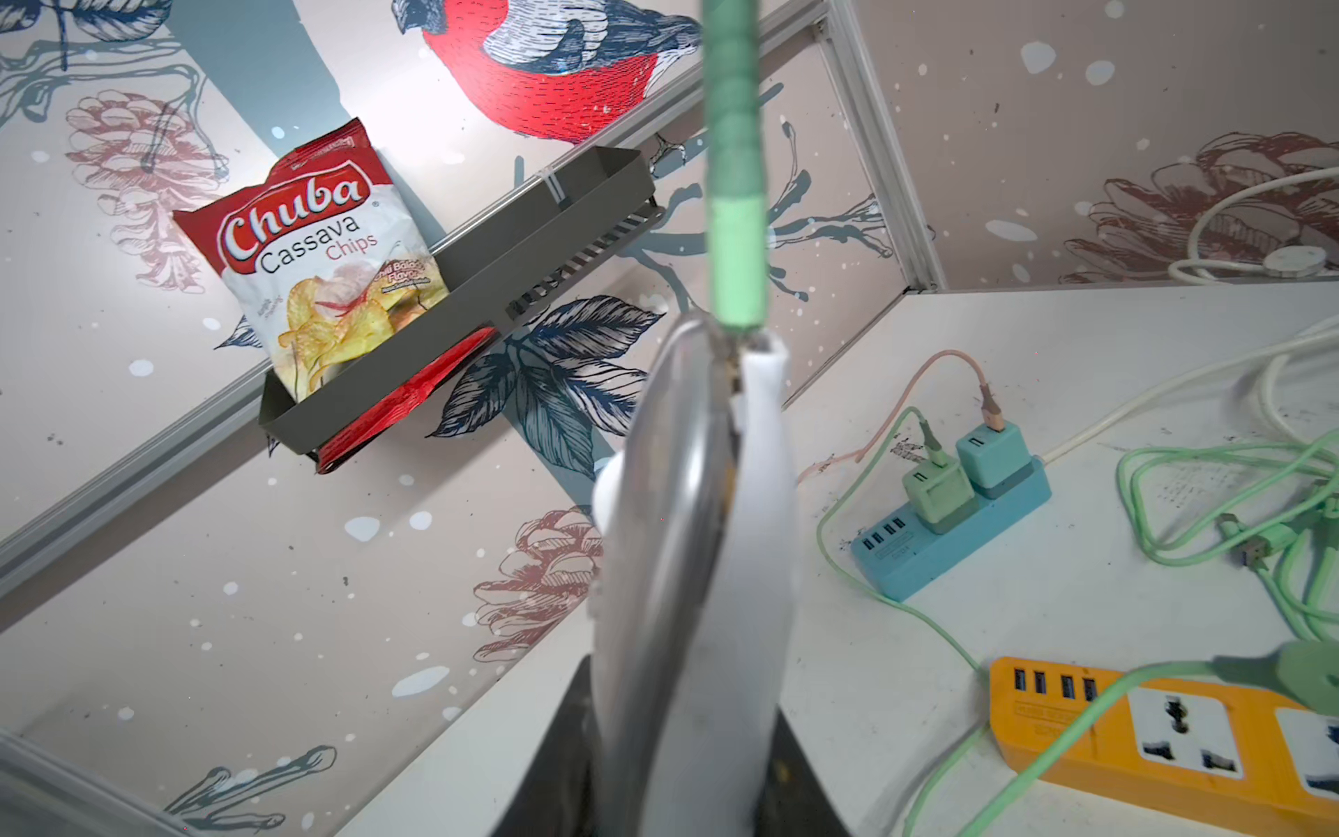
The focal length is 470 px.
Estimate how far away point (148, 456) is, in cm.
43.1
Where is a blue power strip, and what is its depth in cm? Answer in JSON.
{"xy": [904, 556], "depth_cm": 37.6}
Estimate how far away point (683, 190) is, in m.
0.643
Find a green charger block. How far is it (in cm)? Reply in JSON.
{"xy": [936, 486], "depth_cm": 35.6}
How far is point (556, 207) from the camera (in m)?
0.530
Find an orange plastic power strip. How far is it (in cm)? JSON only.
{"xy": [1215, 754], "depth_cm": 21.6}
